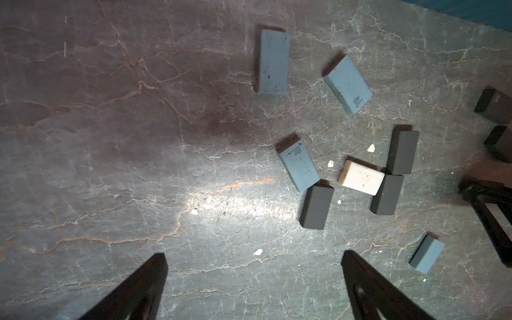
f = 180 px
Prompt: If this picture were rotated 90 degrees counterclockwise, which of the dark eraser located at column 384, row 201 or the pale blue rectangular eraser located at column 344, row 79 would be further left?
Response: The pale blue rectangular eraser

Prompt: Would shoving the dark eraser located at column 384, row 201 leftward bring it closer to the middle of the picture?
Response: Yes

